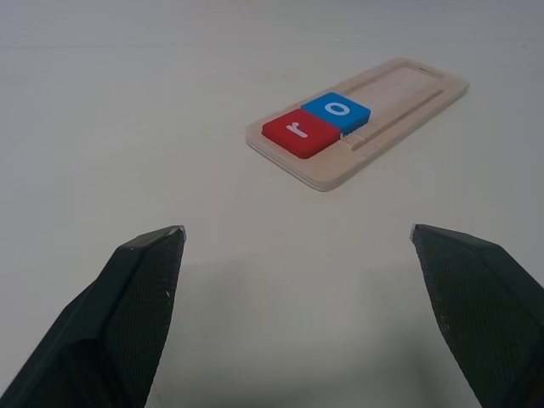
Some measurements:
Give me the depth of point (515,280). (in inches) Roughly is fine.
Close to 3 inches.
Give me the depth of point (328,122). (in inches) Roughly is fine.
Close to 8 inches.
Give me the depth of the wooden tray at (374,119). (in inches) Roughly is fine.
Close to 8 inches.
